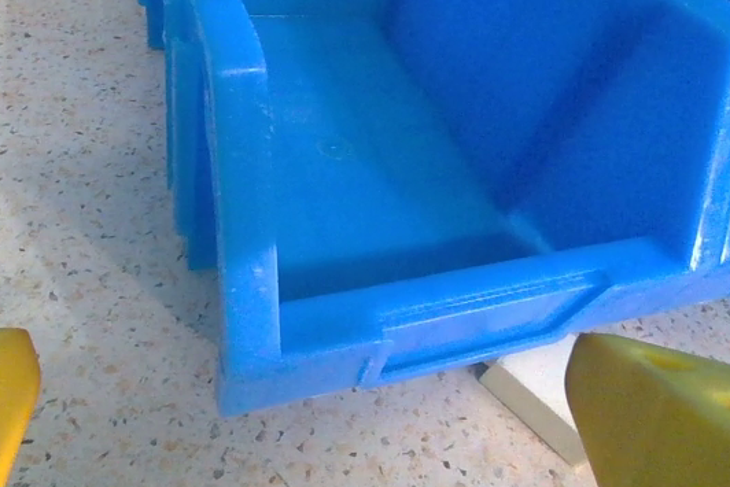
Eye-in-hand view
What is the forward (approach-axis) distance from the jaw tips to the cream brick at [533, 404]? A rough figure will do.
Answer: 2 in
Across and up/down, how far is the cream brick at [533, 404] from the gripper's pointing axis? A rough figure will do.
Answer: right: 3 in; down: 3 in
